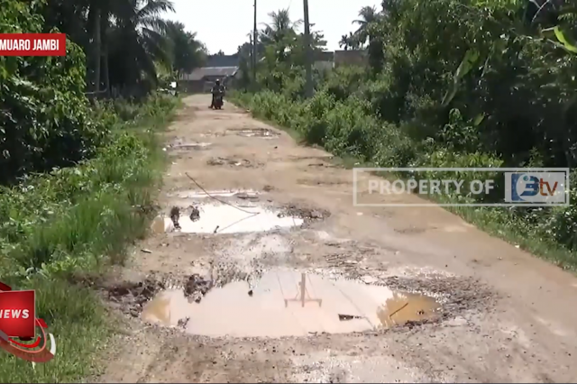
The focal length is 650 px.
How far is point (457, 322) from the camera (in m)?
5.30
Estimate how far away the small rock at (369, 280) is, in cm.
647.7
